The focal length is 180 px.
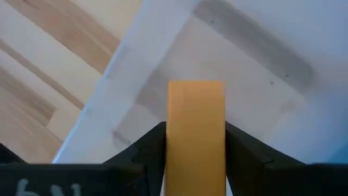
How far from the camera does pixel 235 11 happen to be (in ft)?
0.461

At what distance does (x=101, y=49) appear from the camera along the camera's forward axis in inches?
6.36

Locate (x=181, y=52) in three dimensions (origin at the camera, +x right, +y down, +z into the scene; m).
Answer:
(0.005, -0.040, 0.152)

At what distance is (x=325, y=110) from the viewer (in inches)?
5.66

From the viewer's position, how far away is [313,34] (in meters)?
0.136

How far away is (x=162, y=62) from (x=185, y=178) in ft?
0.338

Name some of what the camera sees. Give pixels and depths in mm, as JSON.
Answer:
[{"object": "orange block", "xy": [196, 131], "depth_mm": 85}]

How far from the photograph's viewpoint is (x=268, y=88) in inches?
5.79

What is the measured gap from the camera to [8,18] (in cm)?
16.9

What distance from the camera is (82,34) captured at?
16.2 centimetres

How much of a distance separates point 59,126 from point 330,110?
25.3 cm

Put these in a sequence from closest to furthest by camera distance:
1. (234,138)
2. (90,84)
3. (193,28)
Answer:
(234,138) → (193,28) → (90,84)

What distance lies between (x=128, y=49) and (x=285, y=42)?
13.2 centimetres

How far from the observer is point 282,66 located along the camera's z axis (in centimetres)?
14.3

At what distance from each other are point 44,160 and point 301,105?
10.36 inches

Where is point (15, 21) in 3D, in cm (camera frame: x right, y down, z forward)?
(-15.5, -7.5, 16.9)

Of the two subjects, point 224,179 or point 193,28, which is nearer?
point 224,179

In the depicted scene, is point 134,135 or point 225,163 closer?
point 225,163
